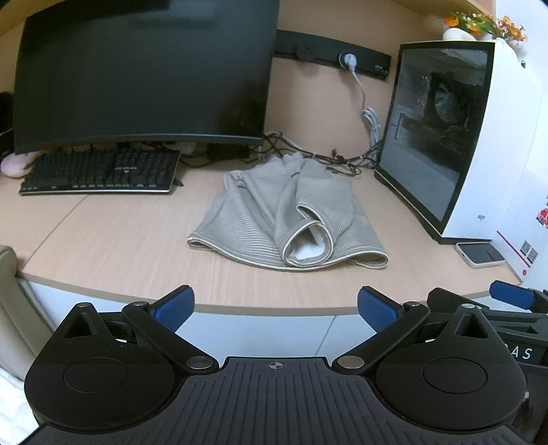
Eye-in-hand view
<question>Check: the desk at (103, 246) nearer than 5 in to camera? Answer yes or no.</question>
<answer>no</answer>
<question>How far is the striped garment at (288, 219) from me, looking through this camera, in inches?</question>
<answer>about 15.3 in</answer>
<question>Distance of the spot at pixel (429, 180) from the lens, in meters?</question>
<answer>about 0.469 m</answer>
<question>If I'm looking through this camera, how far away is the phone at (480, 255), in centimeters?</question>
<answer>about 40.4 cm</answer>
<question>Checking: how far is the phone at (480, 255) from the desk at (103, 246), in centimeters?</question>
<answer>about 68.6 cm</answer>
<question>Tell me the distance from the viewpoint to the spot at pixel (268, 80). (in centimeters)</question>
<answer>about 45.2 cm</answer>
